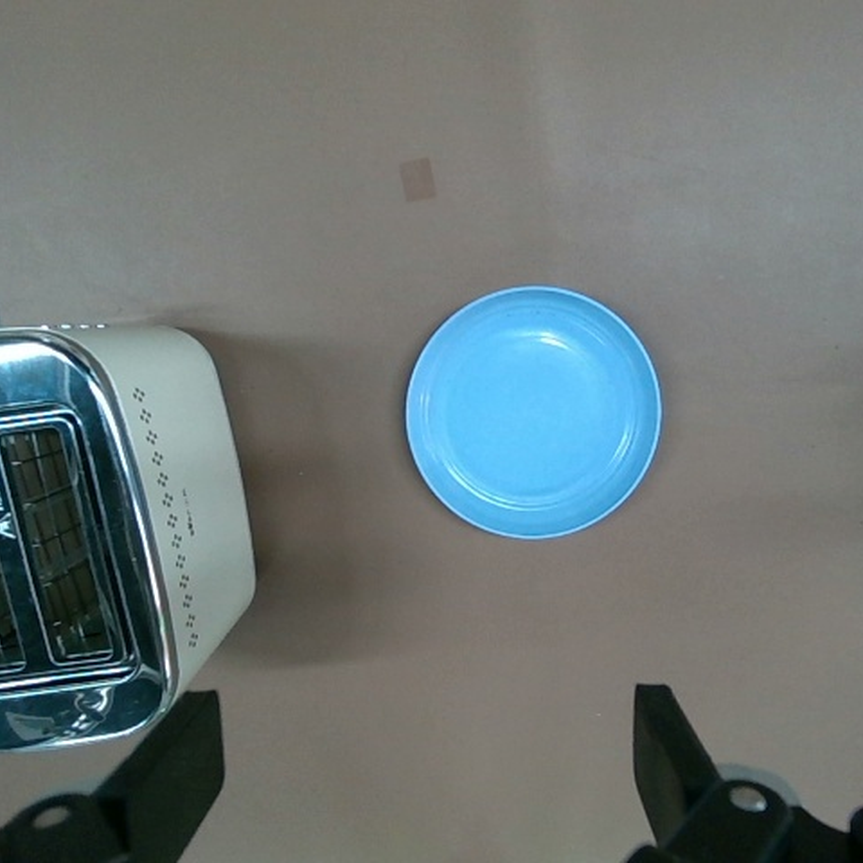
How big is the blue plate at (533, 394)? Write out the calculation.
True size: about 19.7 cm
Opposite edges: (419, 470), (646, 356)
Apparent size = sqrt((646 - 419)^2 + (470 - 356)^2) = 254 px
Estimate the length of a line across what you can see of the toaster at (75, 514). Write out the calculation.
True size: about 24.8 cm
Opposite edges: (75, 326), (75, 743)
Apparent size = 743 - 326 = 417 px
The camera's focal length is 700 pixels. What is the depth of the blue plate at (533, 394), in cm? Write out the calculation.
Depth = focal length * true size / apparent size = 700 * 19.7 / 254 = 54.3 cm
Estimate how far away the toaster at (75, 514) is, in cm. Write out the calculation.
Depth = focal length * true size / apparent size = 700 * 24.8 / 417 = 41.6 cm
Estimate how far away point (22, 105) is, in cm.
51.9
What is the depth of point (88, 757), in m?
0.613
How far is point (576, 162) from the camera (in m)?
0.531
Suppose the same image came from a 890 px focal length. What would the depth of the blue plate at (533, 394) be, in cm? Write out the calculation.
Depth = focal length * true size / apparent size = 890 * 19.7 / 254 = 69.0 cm
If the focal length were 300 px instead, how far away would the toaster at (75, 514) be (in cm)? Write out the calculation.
Depth = focal length * true size / apparent size = 300 * 24.8 / 417 = 17.8 cm
